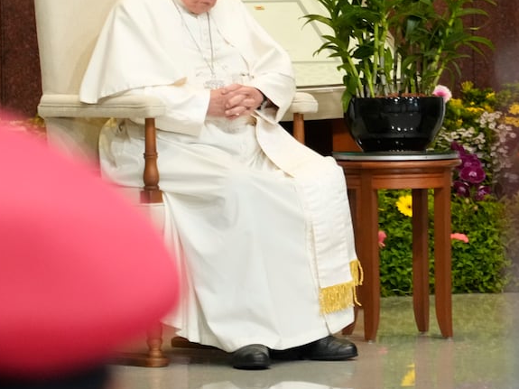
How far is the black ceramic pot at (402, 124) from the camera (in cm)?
1155.5
